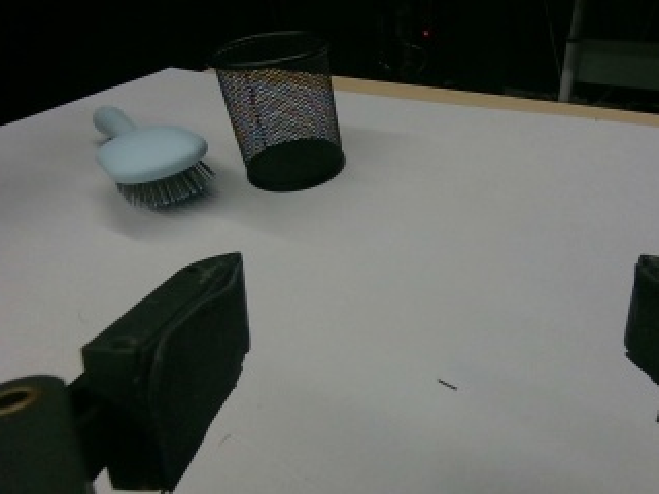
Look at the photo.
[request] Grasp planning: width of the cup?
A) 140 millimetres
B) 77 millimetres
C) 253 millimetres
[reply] B) 77 millimetres
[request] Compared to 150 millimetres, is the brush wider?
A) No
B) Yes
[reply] A) No
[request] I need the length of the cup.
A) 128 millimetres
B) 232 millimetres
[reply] A) 128 millimetres
